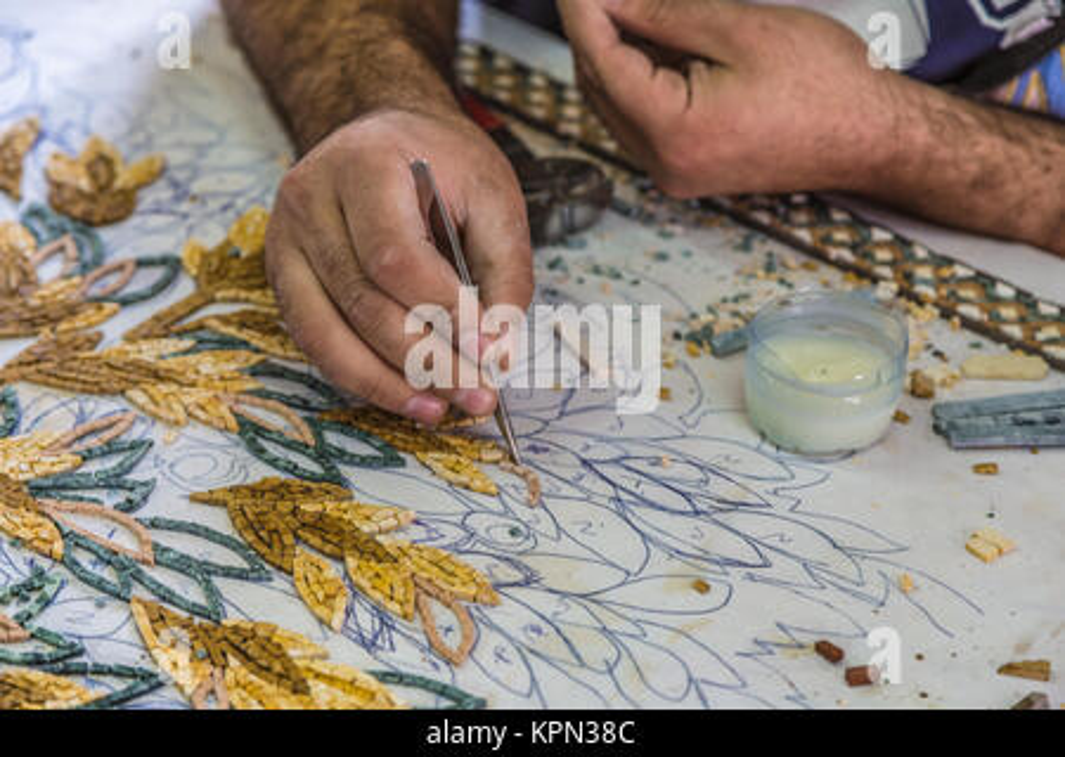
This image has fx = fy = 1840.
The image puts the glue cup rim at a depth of 25.1 in.
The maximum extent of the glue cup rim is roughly 2.2 in.
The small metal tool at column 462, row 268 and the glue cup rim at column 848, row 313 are 5.4 in apart.
